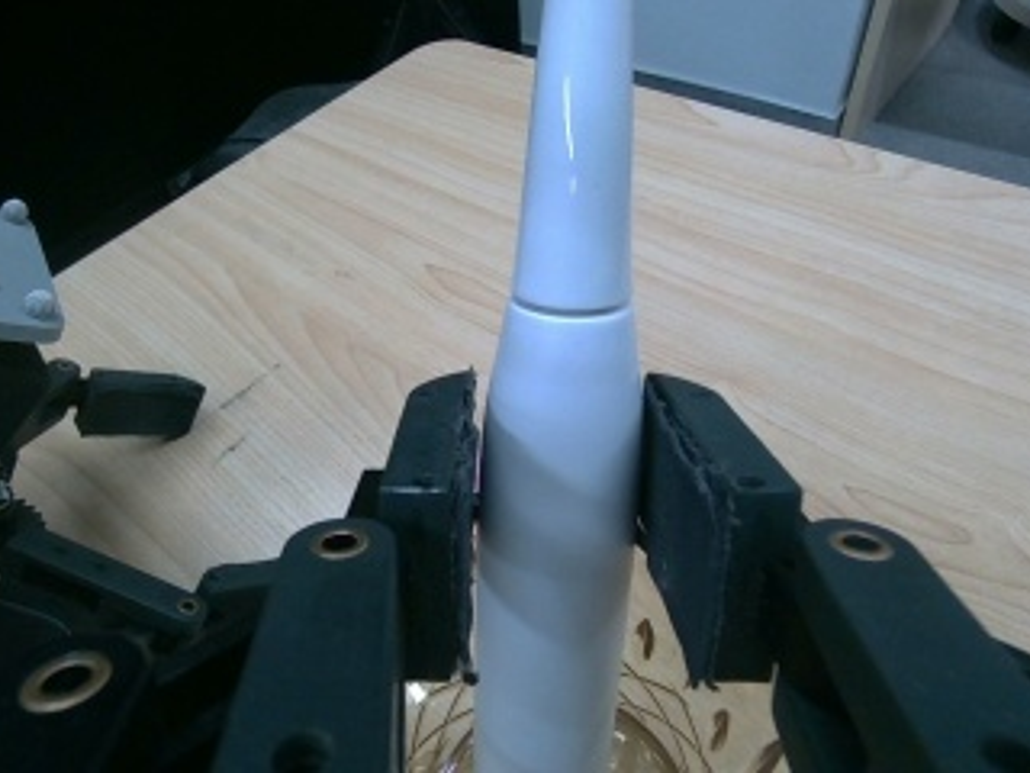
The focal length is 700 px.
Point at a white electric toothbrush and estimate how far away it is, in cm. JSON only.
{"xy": [561, 413], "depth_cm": 8.5}
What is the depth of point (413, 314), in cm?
30.0
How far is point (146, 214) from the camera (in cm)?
135.3
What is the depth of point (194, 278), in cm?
33.3
